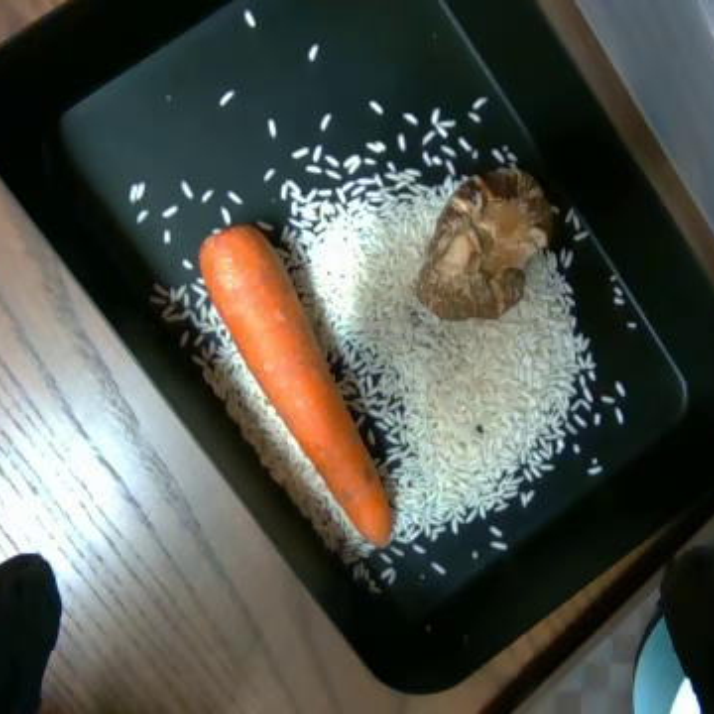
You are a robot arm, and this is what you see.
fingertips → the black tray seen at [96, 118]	22 cm.
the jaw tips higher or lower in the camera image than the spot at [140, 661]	Higher.
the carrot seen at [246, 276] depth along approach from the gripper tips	14 cm.
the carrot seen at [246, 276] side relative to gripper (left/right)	Left.
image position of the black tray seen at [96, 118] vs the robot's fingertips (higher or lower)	Higher.
